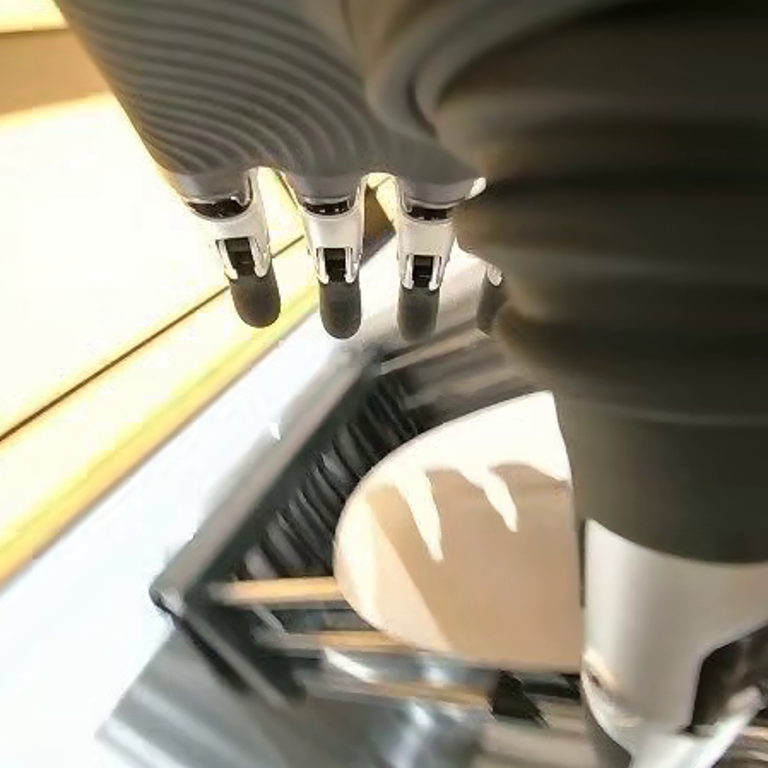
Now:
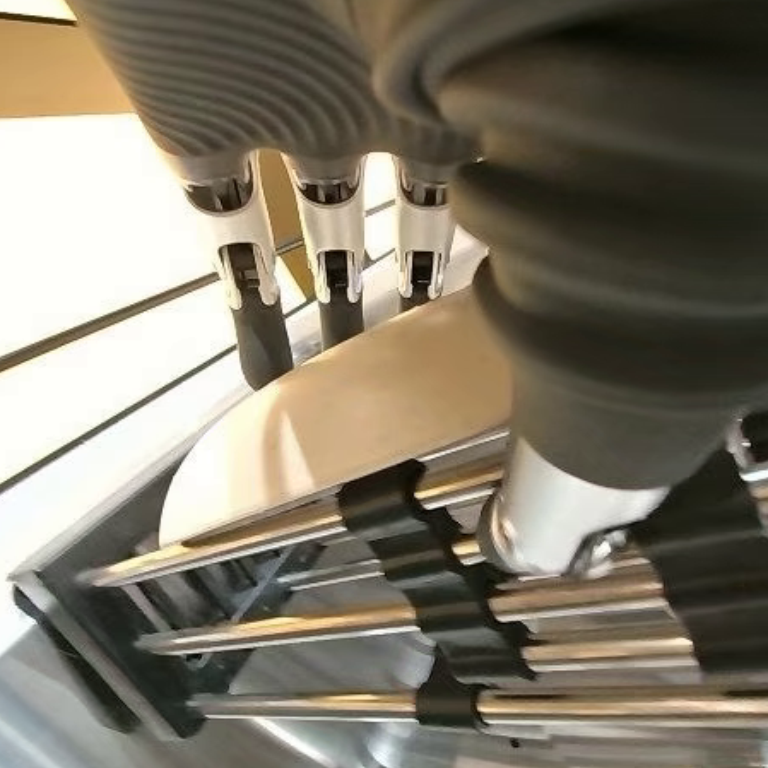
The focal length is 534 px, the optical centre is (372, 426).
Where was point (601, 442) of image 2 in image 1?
on the gripper
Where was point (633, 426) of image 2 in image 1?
on the gripper
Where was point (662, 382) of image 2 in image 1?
on the gripper
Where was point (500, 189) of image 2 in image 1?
on the gripper
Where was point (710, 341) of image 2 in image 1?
on the gripper
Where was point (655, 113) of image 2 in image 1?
on the gripper
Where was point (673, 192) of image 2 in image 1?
on the gripper
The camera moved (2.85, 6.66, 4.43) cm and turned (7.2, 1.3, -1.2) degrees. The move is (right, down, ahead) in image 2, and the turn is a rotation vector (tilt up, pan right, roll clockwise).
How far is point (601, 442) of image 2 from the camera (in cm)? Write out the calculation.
Match in image 1: it moves with the camera, so can't triangulate
Depth ≈ 6.5 cm
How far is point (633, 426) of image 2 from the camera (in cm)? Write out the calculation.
Match in image 1: it moves with the camera, so can't triangulate
Depth ≈ 6.1 cm
